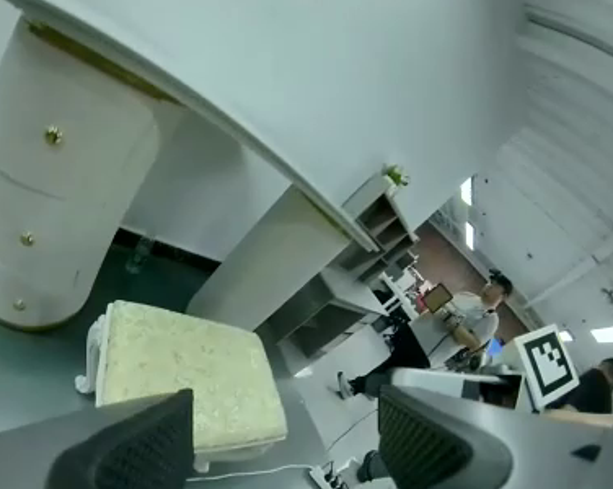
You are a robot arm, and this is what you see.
A string stretched from point (x=411, y=220) to point (x=410, y=127) would measure 82.4 centimeters.
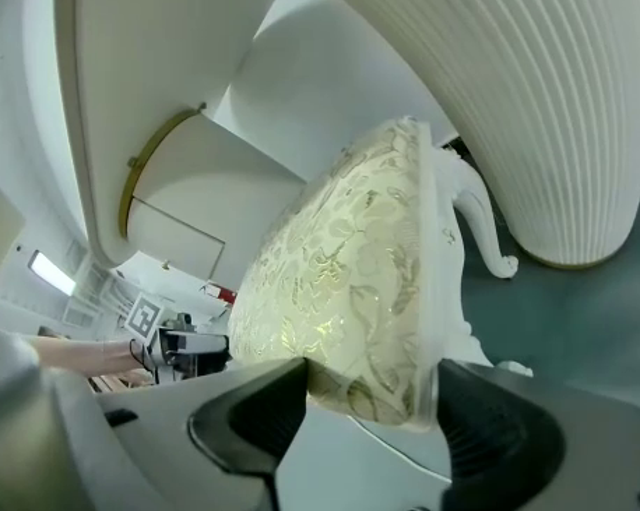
A string stretched from point (x=282, y=408) to point (x=214, y=85) would measure 80.5 centimeters.
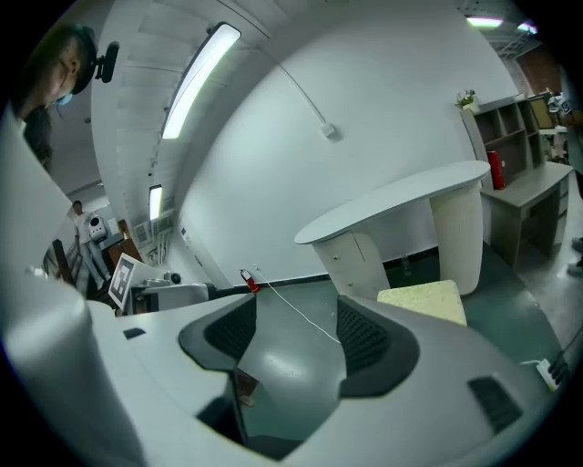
A string stretched from point (x=400, y=201) to point (x=225, y=234) would measure 212.4 centimeters.
